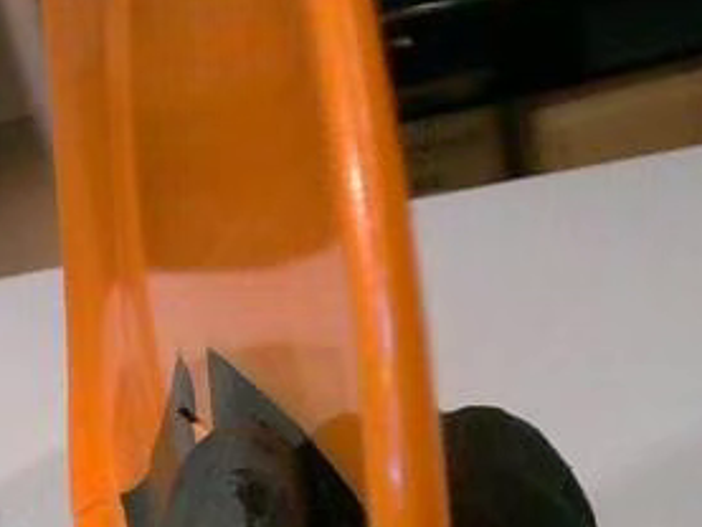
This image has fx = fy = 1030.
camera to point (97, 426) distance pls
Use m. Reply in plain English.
About 0.213 m.
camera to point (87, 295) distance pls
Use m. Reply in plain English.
About 0.197 m.
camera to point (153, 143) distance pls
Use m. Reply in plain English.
About 0.151 m.
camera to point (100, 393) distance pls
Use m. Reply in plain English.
About 0.211 m.
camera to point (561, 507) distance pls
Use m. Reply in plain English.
About 0.072 m.
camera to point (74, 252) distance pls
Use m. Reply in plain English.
About 0.193 m.
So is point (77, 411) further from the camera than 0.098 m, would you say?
Yes.
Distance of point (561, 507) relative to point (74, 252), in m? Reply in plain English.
About 0.140 m.
